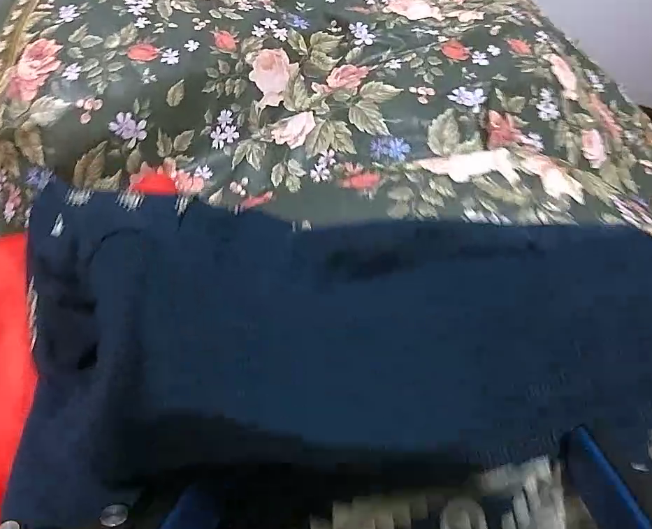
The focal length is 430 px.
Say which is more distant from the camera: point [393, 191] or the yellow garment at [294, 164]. I don't see a yellow garment.
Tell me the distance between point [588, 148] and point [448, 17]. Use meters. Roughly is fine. They're about 0.18 metres apart.
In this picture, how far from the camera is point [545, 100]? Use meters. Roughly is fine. Estimated at 0.29 metres.
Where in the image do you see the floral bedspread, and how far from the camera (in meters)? [299, 70], 0.33 metres
